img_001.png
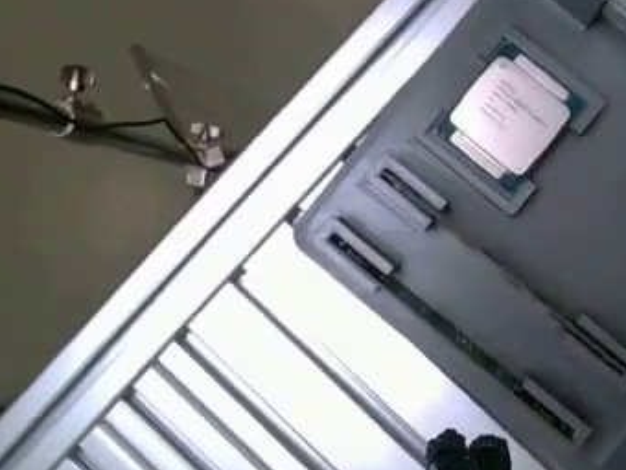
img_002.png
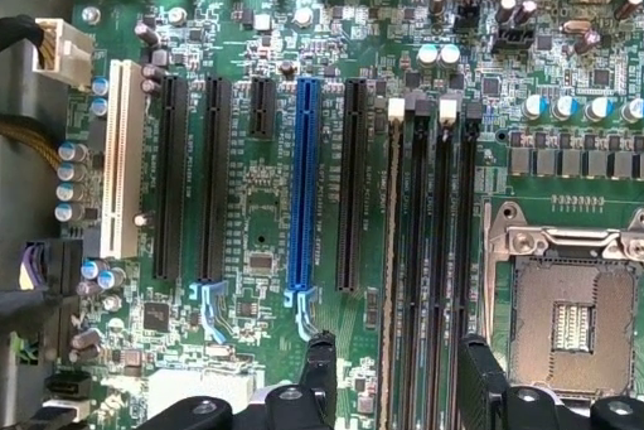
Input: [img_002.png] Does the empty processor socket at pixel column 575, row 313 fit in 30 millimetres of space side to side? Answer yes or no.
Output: no
